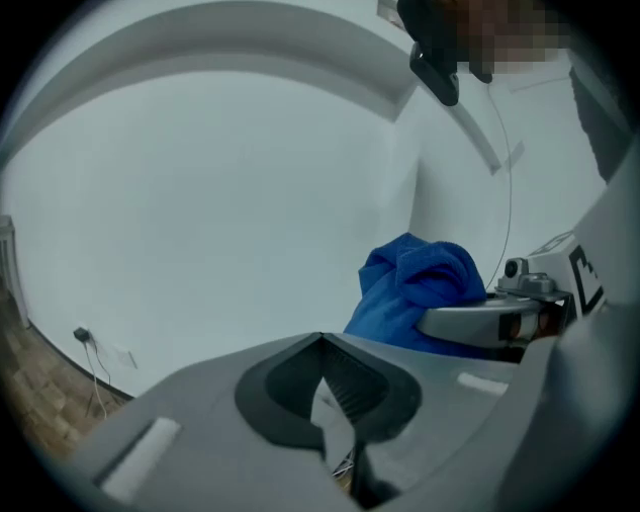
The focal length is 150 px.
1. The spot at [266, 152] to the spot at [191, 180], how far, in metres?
Approximately 0.195 metres.
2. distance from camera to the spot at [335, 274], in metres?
Approximately 0.429 metres.
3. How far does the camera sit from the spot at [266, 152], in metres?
Approximately 0.318 metres.
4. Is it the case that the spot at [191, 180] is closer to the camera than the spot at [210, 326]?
Yes.
